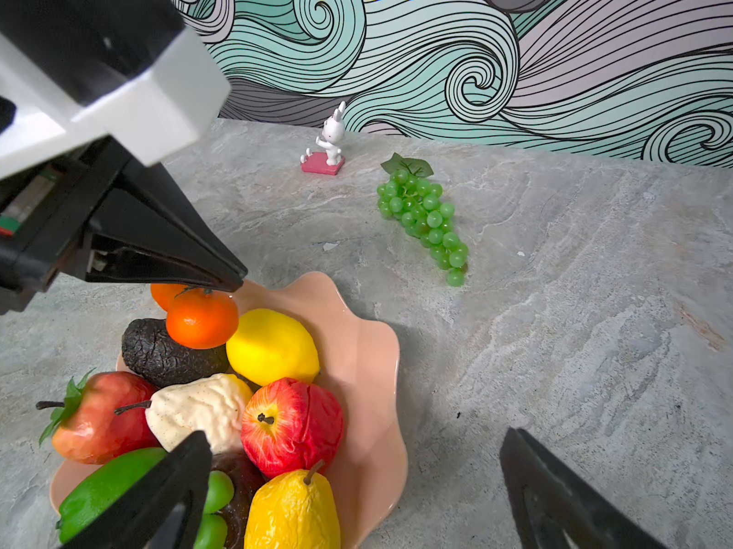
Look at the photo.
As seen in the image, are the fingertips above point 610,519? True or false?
True
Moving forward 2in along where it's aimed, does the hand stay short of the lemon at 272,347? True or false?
True
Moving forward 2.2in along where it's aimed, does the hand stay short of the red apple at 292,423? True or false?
True
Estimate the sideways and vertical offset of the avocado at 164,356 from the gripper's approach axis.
Left 5.7in, down 3.0in
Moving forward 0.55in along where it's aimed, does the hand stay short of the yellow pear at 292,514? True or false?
True
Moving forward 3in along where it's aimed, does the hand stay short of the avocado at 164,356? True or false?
True
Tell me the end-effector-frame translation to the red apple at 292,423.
Left 1.6in, down 3.7in, forward 3.2in
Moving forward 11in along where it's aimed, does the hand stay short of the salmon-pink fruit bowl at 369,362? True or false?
False
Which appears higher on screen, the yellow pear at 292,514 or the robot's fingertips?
The robot's fingertips
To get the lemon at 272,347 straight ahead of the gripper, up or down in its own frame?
Down
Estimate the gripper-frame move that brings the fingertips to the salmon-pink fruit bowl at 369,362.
Right 0.6in, down 3.9in, forward 5.6in
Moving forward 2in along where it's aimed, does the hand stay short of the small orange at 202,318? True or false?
True
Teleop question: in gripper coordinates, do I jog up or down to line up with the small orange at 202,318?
Down
